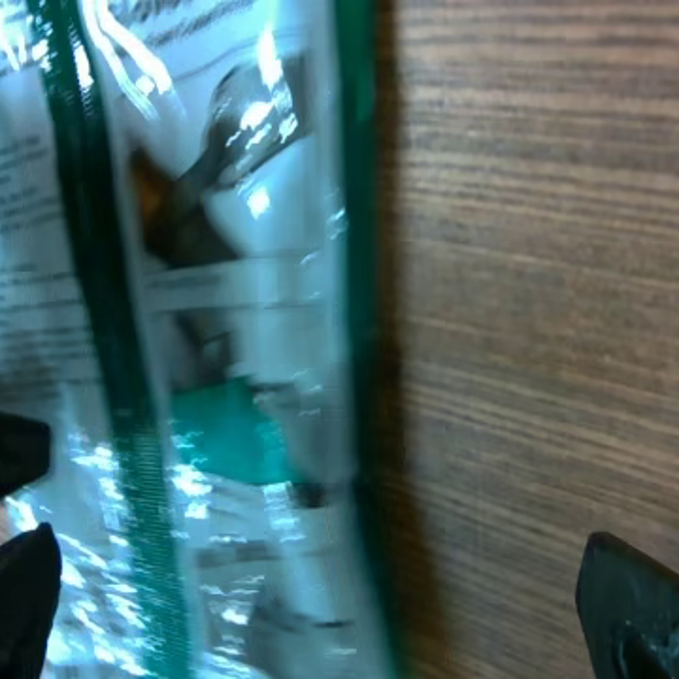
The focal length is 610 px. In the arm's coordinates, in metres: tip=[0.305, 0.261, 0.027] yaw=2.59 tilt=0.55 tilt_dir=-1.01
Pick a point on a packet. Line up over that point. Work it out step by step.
Packet: at (142, 123)
Spot straight below the gripper: (408, 473)
Offset right in the picture ≈ -0.059 m
Offset up in the picture ≈ 0.073 m
Picture right, in the arm's axes = (cos(yaw), sin(yaw)) = (cos(2.59), sin(2.59)) = (-0.852, 0.524)
Picture up, in the arm's axes = (-sin(yaw), cos(yaw)) = (-0.524, -0.852)
Move = offset right · picture right + offset up · picture up = -0.059 · (-0.852, 0.524) + 0.073 · (-0.524, -0.852) = (0.012, -0.093) m
Target = tip + move = (0.305, 0.261) + (0.012, -0.093) = (0.317, 0.168) m
Distance to move = √(0.012² + (-0.093)²) = 0.094 m
Already lined up (within 0.02 m)? 0.094 ≥ 0.02, so no
